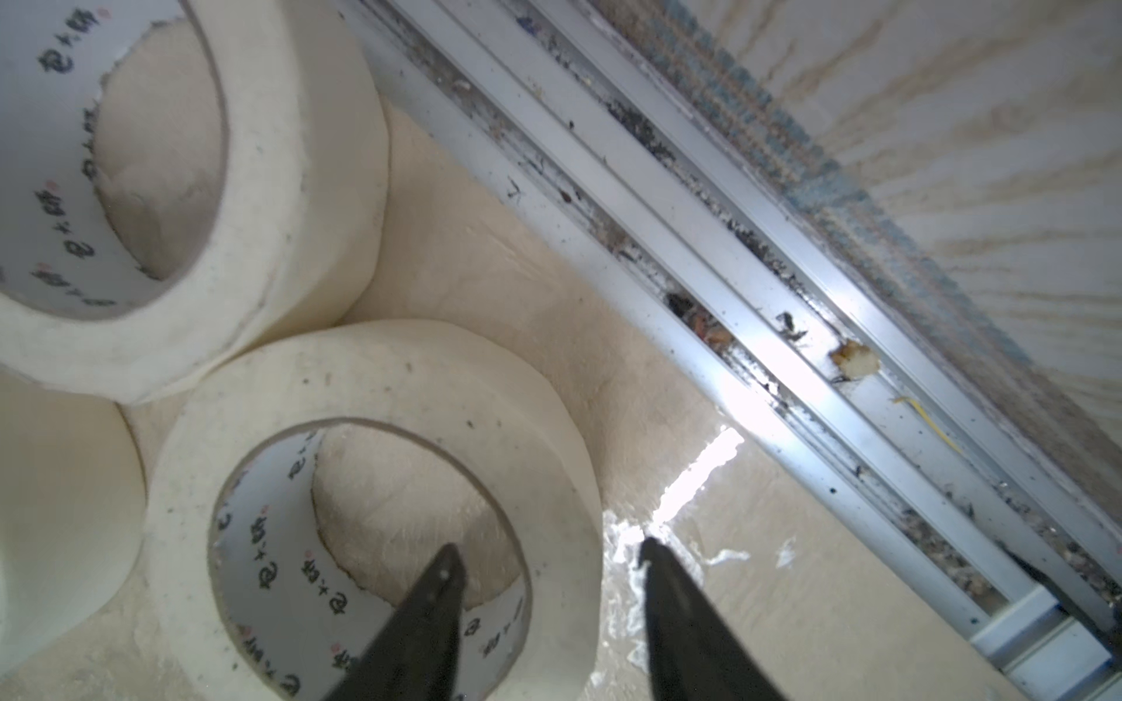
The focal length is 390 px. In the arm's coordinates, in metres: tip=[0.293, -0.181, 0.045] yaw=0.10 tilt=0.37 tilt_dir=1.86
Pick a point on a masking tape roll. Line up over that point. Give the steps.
Masking tape roll: pixel (266, 617)
Where the gripper would land: (556, 571)
Gap right in the image ≈ -0.083 m
Gap up in the image ≈ -0.023 m
Image right, in the arm's axes = (cos(yaw), sin(yaw)) = (cos(0.10), sin(0.10)) = (0.995, 0.100)
Image up, in the arm's axes = (-sin(yaw), cos(yaw)) = (-0.100, 0.995)
Move = gap right * image right + gap up * image up = -0.083 * (0.995, 0.100) + (-0.023) * (-0.100, 0.995) = (-0.080, -0.031) m
Target = tip + move = (0.293, -0.181) + (-0.080, -0.031) = (0.213, -0.212) m
Length of the move = sqrt((-0.080)^2 + (-0.031)^2) = 0.086 m
Lined up to begin with (within 0.02 m)? 0.086 >= 0.02, so no
